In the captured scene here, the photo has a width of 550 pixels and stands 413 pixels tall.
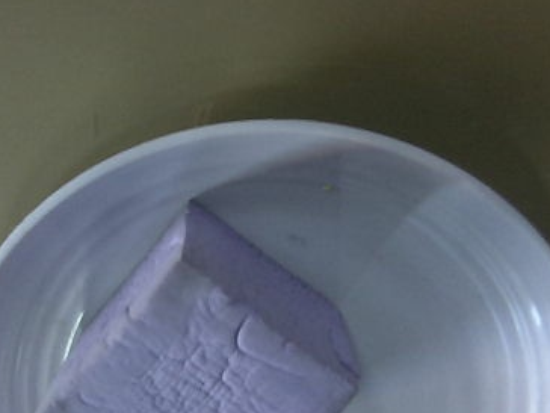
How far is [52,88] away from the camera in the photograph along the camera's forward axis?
21.0 centimetres

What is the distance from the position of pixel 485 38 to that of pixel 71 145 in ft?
0.419

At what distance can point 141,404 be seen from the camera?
175 millimetres

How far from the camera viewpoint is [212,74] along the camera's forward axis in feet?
0.690

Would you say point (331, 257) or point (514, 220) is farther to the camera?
point (331, 257)

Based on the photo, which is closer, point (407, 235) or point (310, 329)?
point (310, 329)

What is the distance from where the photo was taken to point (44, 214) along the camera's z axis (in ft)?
0.625

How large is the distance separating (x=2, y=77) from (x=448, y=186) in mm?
135

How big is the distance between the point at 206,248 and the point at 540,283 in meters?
0.098

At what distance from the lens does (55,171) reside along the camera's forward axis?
0.709ft

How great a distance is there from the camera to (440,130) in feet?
0.712

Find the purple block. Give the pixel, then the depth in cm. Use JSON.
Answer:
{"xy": [197, 398], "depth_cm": 17.4}

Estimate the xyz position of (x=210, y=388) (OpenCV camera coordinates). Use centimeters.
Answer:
(-1.6, 4.6, 17.4)

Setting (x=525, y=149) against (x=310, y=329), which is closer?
(x=310, y=329)

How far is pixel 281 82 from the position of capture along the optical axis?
21.2cm

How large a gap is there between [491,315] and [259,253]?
0.076 m

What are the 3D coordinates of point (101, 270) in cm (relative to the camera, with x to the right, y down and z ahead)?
(-5.4, 2.0, 21.6)

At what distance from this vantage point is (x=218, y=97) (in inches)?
8.35
